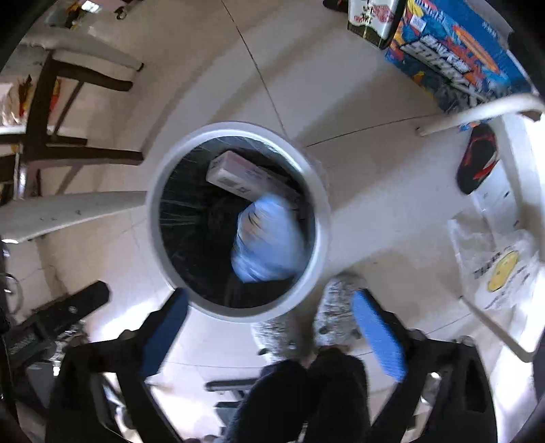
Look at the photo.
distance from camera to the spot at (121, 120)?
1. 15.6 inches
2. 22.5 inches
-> 2. 22.5 inches
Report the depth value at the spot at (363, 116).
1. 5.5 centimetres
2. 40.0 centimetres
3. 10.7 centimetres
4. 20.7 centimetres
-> 2. 40.0 centimetres
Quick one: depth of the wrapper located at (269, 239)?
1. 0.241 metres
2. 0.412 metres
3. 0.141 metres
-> 1. 0.241 metres
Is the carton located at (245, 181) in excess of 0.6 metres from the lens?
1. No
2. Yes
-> 1. No
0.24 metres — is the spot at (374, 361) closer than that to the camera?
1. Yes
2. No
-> 2. No
